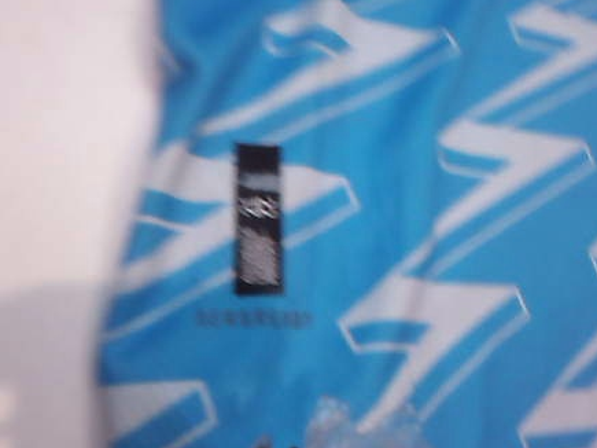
(1) please estimate depth for the surface at <465, 290>
Report lengths in centimetres. A rough figure will do.
Solution: ~24 centimetres.
(2) which is deeper the surface at <339, 357> or the surface at <471, 301>
Solution: The surface at <471, 301>.
(3) Report the point-to-point distance between the surface at <471, 301> and the surface at <122, 66>. Report lengths in centimetres. A rough figure will do.
Solution: ~15 centimetres.
(4) In this picture, how far from the camera is the surface at <77, 3> in centimetres? A rough figure will do.
Solution: ~21 centimetres.
(5) Let me check the distance from the surface at <406, 304> to the surface at <198, 3>. Report lengths in centimetres. A rough figure will do.
Solution: ~13 centimetres.
(6) How far does the surface at <406, 304> lie from the point of view of this shot in centimetres? A rough figure will do.
Solution: ~22 centimetres.
(7) The surface at <122, 66> is how far from the camera in centimetres? A rough figure will do.
Solution: ~21 centimetres.
